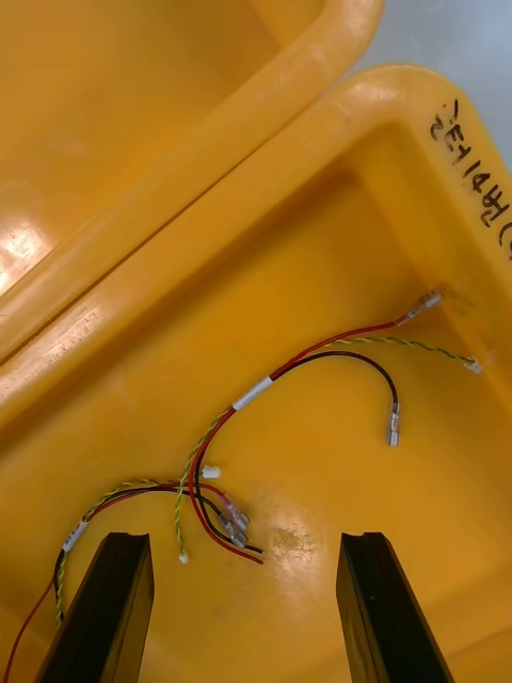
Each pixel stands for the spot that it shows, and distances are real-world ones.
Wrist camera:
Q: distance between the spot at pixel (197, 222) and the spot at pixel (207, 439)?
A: 12.1 cm
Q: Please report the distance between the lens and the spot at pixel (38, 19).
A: 16.4 cm
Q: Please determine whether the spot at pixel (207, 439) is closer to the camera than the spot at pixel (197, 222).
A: no
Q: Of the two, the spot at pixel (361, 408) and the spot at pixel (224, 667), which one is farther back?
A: the spot at pixel (224, 667)
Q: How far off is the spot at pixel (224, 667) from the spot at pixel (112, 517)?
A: 12.7 cm
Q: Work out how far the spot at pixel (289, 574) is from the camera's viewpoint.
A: 23.7 cm
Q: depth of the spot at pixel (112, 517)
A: 22.9 cm
